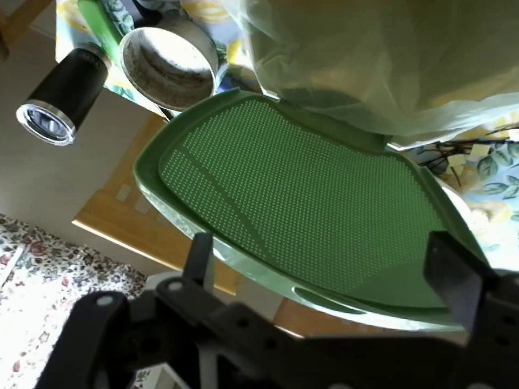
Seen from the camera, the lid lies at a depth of 31.4 cm.
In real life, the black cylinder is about 17.8 cm long.
